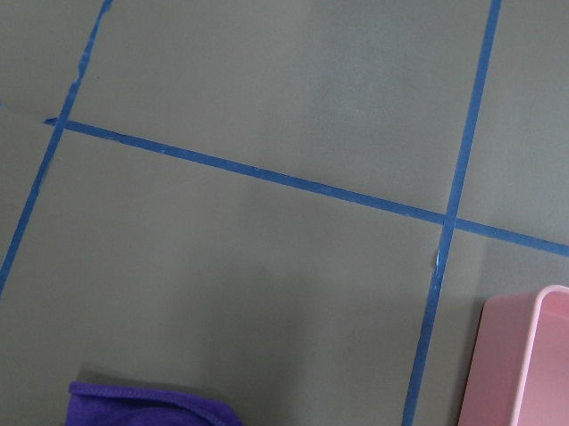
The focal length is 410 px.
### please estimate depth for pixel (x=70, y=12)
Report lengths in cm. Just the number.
44.4

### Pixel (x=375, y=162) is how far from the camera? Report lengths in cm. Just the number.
40.2

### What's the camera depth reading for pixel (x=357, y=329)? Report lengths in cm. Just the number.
37.8

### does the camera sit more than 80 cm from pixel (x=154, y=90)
no

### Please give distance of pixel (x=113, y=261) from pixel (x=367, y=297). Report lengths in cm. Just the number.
24.3

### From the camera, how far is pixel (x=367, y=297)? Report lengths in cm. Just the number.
38.2

